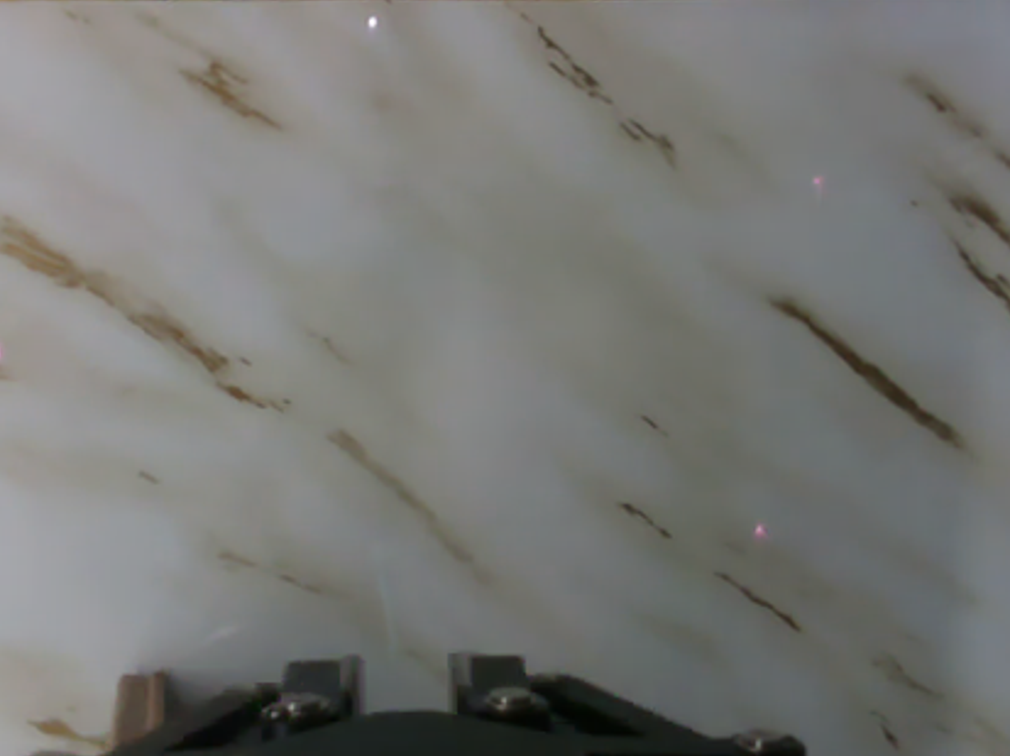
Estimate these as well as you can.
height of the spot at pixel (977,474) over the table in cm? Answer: It's 0.0 cm up.
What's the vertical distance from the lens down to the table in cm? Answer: The camera is at 42.3 cm.
